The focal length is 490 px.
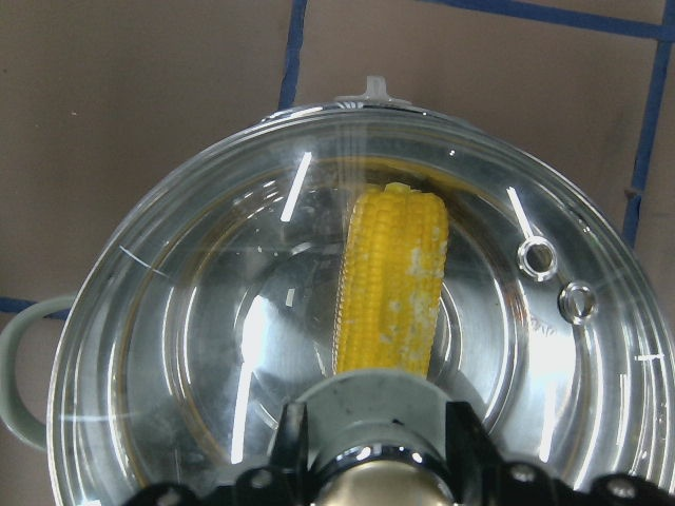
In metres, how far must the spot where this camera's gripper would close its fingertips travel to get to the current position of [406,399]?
0.018

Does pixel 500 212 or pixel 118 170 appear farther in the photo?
pixel 118 170

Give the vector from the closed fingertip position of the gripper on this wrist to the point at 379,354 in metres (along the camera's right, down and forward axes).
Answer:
(0.007, -0.009, 0.075)

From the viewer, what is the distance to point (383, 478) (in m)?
0.126

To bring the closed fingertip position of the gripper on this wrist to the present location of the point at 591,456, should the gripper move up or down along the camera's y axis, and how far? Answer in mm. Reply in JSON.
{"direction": "down", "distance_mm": 31}

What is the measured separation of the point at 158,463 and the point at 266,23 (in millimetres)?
260

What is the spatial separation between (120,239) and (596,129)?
0.977 ft

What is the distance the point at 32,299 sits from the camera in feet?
1.060

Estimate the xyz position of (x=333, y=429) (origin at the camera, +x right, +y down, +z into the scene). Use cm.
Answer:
(-0.2, 5.1, 14.1)

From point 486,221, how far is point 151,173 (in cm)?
21.5

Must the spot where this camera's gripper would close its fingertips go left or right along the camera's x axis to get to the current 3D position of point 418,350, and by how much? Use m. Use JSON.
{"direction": "right", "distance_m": 0.026}

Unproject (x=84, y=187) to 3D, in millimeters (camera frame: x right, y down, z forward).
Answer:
(-165, -43, 318)

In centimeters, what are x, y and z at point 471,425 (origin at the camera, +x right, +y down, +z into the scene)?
(3.7, 4.9, 13.8)

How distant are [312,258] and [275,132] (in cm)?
10.4

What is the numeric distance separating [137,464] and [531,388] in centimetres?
18.9

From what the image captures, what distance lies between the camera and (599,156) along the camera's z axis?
1.067 ft

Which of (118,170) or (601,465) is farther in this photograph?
(118,170)

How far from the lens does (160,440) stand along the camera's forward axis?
22.3 cm

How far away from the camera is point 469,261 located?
260 mm

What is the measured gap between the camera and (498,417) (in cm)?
26.1

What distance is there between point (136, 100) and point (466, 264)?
22.9 centimetres

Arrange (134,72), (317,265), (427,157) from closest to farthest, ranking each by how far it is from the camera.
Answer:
(427,157) → (317,265) → (134,72)

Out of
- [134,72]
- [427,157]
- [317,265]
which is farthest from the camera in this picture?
[134,72]

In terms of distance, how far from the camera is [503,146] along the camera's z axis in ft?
0.629

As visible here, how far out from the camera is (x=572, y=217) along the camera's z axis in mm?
198

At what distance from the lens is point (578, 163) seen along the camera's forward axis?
0.325 meters
